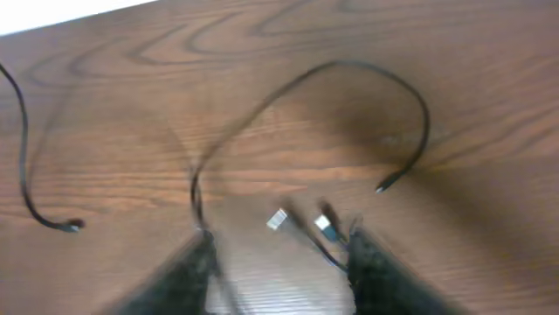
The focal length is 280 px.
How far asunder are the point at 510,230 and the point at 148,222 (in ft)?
1.384

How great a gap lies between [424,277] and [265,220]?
18.4 centimetres

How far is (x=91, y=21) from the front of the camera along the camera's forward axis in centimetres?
48.9

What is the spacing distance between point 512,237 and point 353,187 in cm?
17.0

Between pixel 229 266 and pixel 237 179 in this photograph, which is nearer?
pixel 229 266

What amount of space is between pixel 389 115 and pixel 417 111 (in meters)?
0.034

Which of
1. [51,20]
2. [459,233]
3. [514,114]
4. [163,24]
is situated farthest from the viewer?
[51,20]

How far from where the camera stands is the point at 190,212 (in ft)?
1.190

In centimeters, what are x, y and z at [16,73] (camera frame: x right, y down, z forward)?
(-44.9, -14.2, 48.4)

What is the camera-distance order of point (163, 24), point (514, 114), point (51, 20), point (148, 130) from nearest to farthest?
point (514, 114) → point (148, 130) → point (163, 24) → point (51, 20)

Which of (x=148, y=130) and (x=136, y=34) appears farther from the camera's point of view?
(x=136, y=34)

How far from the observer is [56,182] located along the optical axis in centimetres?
40.8

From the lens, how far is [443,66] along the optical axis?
0.362m

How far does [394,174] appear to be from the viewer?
33.5cm

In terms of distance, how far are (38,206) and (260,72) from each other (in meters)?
0.371

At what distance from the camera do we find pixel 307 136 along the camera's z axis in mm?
366

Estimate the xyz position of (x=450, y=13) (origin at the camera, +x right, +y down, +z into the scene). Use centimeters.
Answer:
(23.6, -19.3, 38.2)

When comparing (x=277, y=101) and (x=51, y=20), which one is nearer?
(x=277, y=101)

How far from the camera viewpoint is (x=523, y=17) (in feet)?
1.188

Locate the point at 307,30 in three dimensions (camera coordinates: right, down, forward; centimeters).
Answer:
(4.5, -18.3, 41.2)

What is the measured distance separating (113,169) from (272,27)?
30.8 cm

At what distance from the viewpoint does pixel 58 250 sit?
0.378 m

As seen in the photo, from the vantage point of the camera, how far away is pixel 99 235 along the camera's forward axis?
14.72 inches
